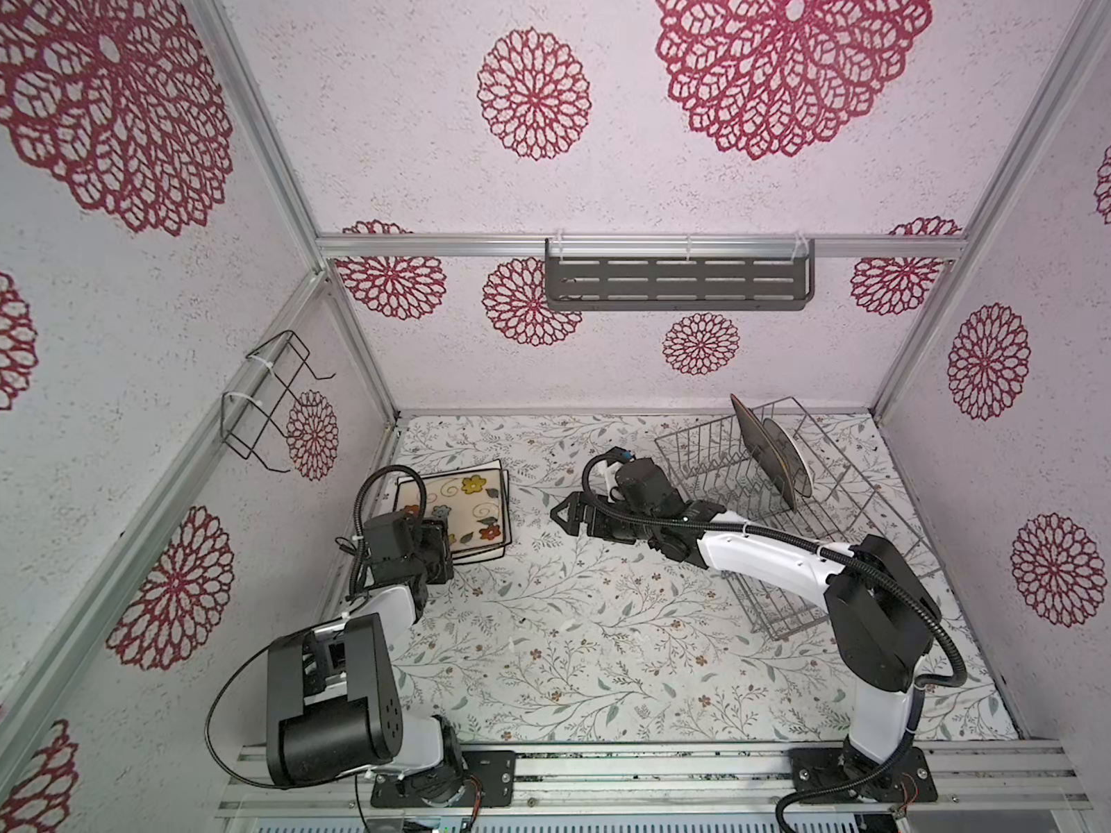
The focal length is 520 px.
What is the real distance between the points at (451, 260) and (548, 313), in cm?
21.0
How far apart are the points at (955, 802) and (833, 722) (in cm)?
17.9
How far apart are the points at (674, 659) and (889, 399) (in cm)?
81.8
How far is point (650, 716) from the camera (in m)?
0.82
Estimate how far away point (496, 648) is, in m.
0.88
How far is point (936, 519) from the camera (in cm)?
110.2
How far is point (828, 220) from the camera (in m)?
0.93
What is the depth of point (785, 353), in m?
1.17
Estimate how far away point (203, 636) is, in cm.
71.3
